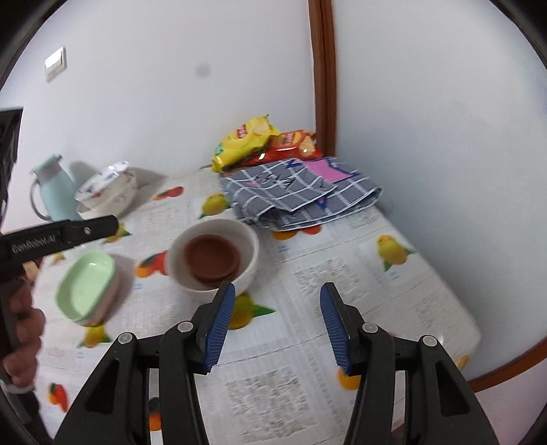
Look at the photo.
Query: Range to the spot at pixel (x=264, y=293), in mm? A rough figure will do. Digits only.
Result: 269
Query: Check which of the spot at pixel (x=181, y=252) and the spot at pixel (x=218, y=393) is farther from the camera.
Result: spot at pixel (x=181, y=252)
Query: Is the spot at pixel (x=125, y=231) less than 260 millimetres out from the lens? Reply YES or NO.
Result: NO.
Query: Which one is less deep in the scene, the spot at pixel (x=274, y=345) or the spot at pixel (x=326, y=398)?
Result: spot at pixel (x=326, y=398)
